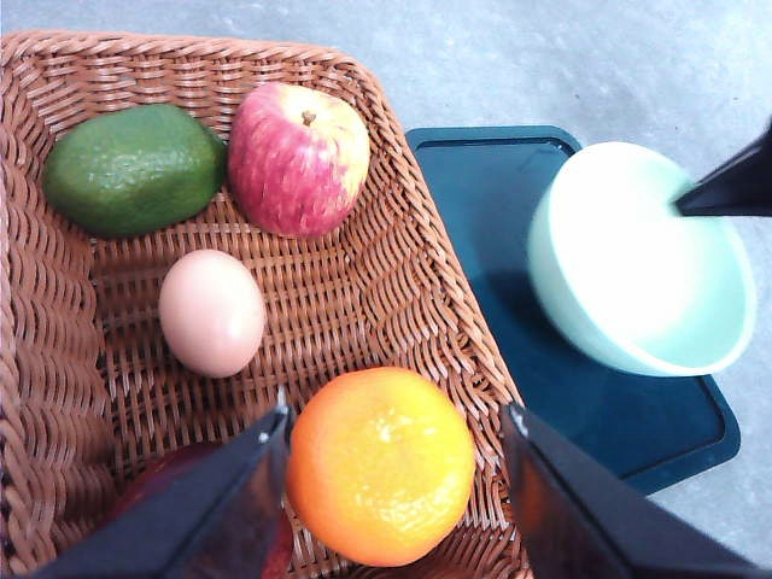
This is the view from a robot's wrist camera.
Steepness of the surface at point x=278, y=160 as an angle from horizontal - 52 deg
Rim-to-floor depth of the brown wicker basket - 54 mm
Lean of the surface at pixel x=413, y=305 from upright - 24 deg
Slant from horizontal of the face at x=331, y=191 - 69 deg
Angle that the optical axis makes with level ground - 56 deg
